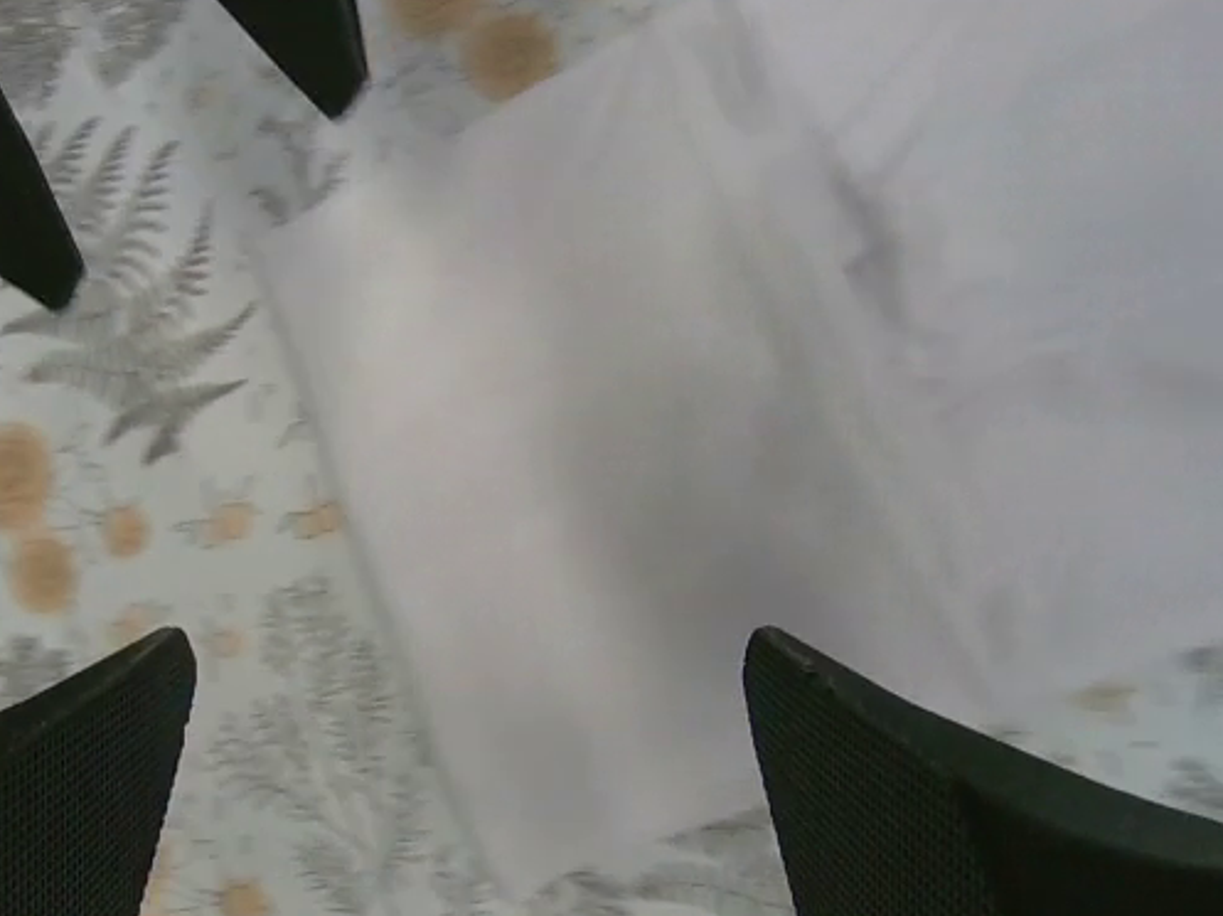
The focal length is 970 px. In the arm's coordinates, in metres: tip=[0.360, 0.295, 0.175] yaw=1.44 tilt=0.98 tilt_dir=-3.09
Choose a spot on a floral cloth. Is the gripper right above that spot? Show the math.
Floral cloth: at (13, 488)
Where the gripper would land: (612, 629)
Gap right in the image ≈ -0.227 m
Gap up in the image ≈ 0.051 m
Image right, in the arm's axes = (cos(yaw), sin(yaw)) = (cos(1.44), sin(1.44)) = (0.130, 0.991)
Image up, in the arm's axes = (-sin(yaw), cos(yaw)) = (-0.991, 0.130)
Move = gap right × image right + gap up × image up = -0.227 × (0.130, 0.991) + 0.051 × (-0.991, 0.130) = (-0.080, -0.218) m
New position = tip + move = (0.360, 0.295) + (-0.080, -0.218) = (0.280, 0.077) m
Length of the move = √((-0.080)² + (-0.218)²) = 0.232 m
Lined up (within 0.02 m)? 0.232 ≥ 0.02, so no
